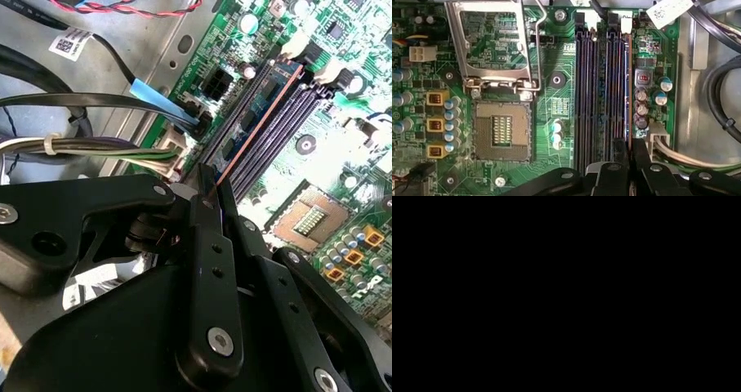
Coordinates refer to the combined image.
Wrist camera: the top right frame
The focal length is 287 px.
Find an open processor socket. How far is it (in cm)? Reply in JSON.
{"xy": [504, 132], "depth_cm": 19.8}
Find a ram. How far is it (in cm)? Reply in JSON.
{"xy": [630, 92], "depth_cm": 18.7}
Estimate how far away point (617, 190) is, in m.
0.10
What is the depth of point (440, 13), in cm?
19.3
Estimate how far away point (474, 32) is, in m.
0.19
